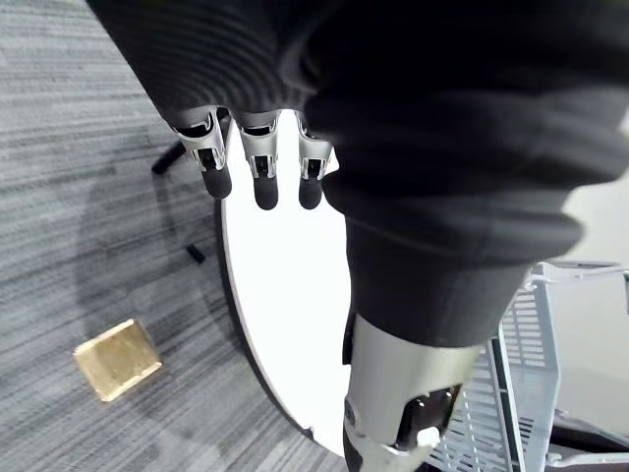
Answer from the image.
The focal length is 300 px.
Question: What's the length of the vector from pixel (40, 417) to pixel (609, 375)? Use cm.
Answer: About 129.9 cm.

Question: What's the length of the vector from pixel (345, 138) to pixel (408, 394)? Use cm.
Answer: About 5.4 cm.

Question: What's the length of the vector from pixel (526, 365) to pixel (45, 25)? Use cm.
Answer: About 110.2 cm.

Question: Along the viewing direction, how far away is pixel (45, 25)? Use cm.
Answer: About 51.1 cm.

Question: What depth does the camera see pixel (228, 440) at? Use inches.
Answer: About 26.1 in.

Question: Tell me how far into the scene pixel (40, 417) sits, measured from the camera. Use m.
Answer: About 0.460 m.

